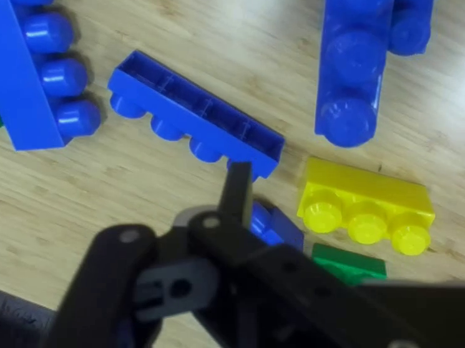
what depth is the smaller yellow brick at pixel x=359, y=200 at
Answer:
32.3 centimetres
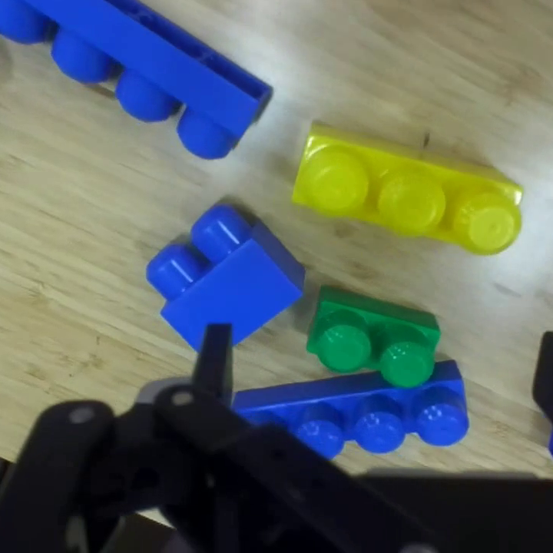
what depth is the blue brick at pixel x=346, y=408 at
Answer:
29.8 centimetres
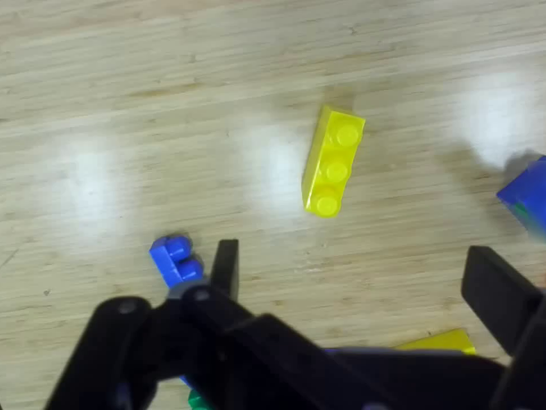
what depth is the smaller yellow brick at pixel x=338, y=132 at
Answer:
35.2 centimetres
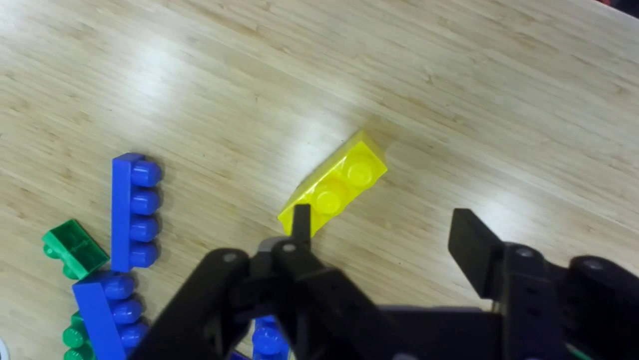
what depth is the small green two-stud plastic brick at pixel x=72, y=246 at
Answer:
40.4 centimetres
